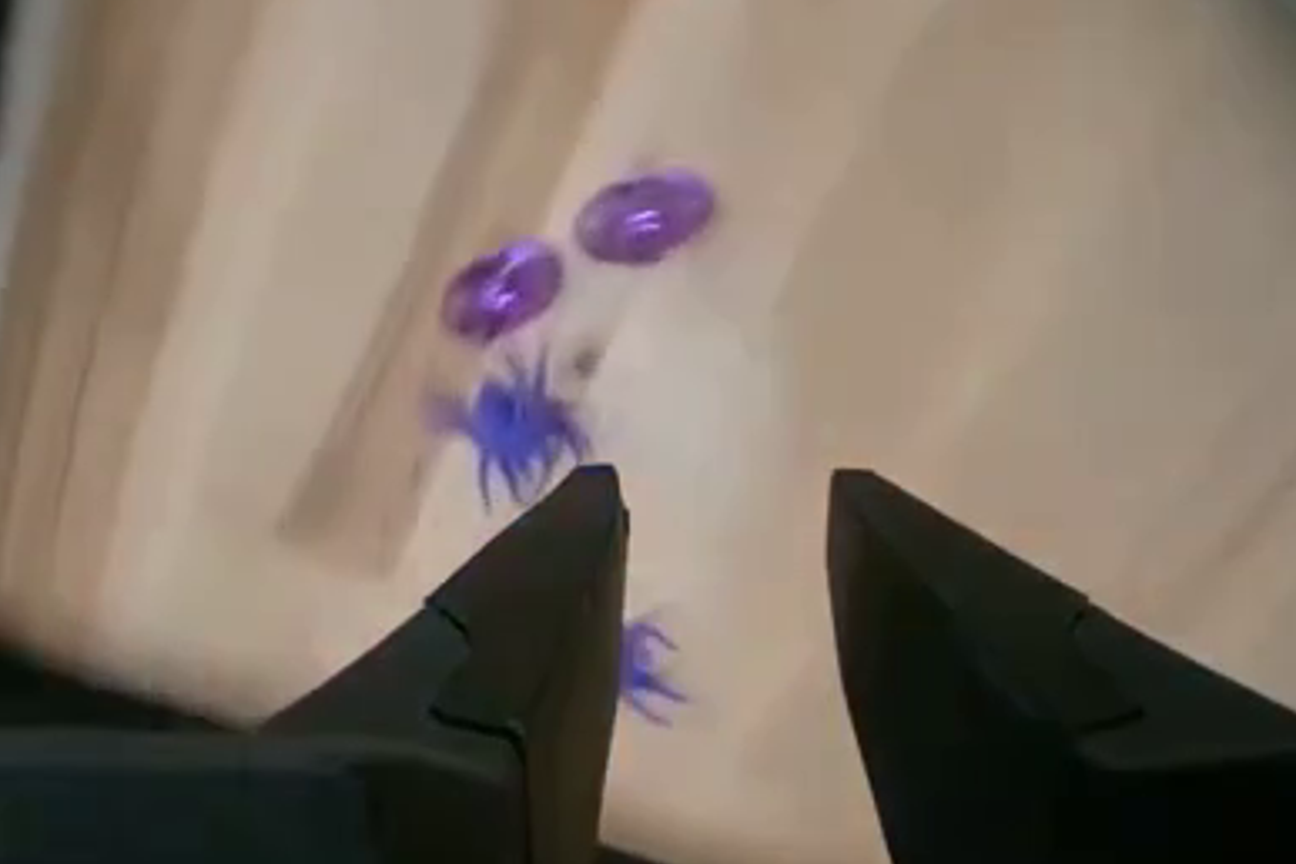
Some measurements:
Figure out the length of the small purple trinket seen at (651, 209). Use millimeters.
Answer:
My estimate is 24 mm.
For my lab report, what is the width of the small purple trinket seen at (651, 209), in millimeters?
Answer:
14 mm
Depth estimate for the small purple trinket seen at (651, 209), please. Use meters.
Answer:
The camera is 0.188 m from the small purple trinket seen at (651, 209).
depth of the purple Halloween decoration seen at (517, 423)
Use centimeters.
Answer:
Maybe 20.6 cm.
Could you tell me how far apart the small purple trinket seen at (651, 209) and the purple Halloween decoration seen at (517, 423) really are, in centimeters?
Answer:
About 4.9 cm.
